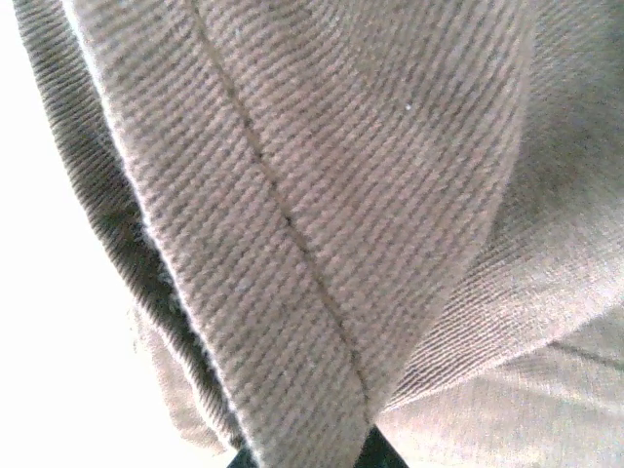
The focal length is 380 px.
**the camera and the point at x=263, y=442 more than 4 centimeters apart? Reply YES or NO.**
YES

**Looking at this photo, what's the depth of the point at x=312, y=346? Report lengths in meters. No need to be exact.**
0.06 meters

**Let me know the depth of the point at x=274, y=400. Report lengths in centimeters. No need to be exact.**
6 centimeters

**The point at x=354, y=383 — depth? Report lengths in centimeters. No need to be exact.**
6 centimeters

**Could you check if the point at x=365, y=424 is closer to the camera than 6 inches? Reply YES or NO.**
YES

